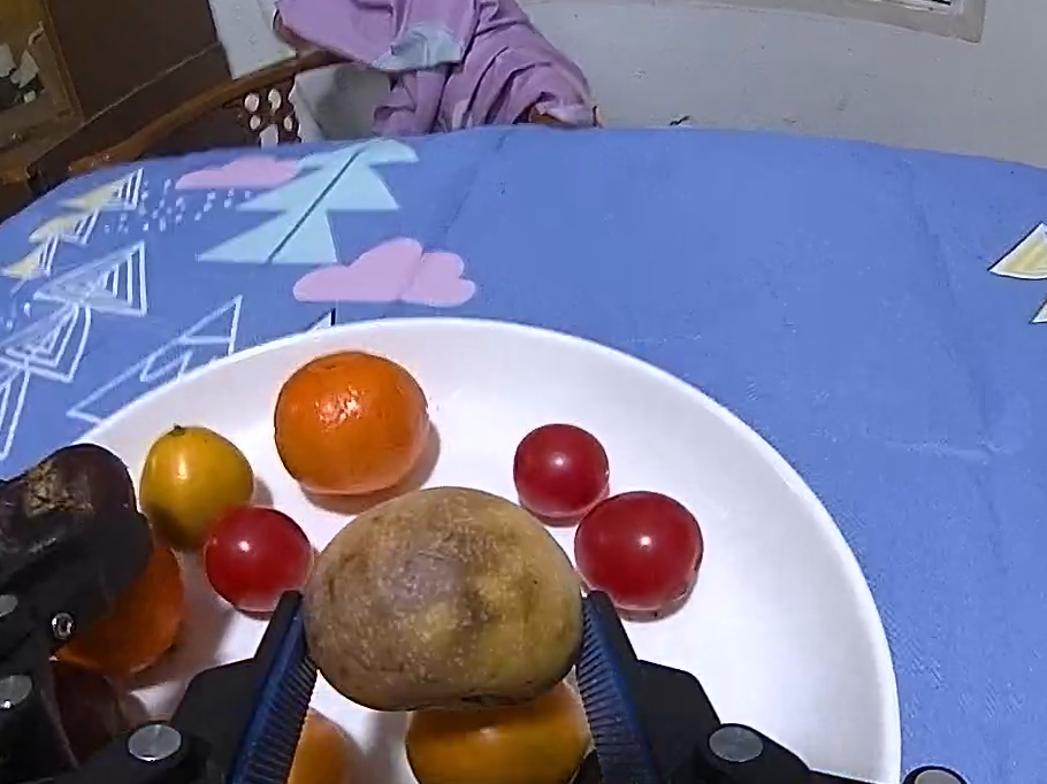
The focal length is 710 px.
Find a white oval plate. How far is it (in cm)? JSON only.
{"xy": [778, 629], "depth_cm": 15.8}
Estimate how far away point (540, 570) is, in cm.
10.3
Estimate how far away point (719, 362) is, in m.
0.253
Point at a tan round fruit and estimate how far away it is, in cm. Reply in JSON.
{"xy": [445, 592], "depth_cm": 9.8}
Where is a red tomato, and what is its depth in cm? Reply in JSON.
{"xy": [637, 546], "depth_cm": 16.9}
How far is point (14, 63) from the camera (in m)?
1.197
